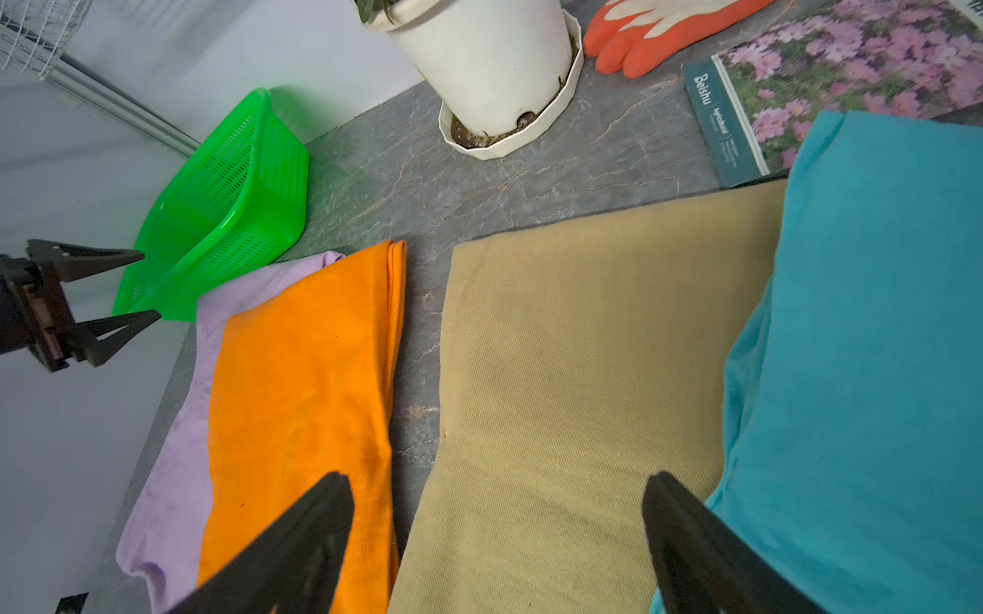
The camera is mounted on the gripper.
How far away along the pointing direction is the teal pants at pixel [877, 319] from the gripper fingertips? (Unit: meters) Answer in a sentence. The gripper's remaining advance to be level with the teal pants at pixel [877, 319] is 0.060 meters.
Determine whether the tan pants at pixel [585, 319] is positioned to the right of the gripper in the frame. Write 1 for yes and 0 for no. 1
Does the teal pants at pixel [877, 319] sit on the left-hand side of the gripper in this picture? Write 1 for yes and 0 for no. 0
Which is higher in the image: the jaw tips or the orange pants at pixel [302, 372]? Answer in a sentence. The orange pants at pixel [302, 372] is higher in the image.
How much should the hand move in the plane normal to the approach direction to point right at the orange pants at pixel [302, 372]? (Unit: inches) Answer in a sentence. The in-plane displacement from the gripper axis to the orange pants at pixel [302, 372] amounts to 7.4 inches to the left and 4.8 inches down.
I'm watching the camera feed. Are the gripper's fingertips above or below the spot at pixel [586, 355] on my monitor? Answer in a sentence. The gripper's fingertips appear below the spot at pixel [586, 355] in the frame.
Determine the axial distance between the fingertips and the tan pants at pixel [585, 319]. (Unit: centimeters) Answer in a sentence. Projected onto the approach axis, the distance from the fingertips to the tan pants at pixel [585, 319] comes to 14.4 centimeters.
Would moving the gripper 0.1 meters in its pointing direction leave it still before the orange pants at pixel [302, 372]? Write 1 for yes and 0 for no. 1
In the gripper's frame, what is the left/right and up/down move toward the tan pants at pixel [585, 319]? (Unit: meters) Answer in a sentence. To line the gripper up with the tan pants at pixel [585, 319] in its own frame, it should move 0.064 meters to the right and 0.027 meters down.
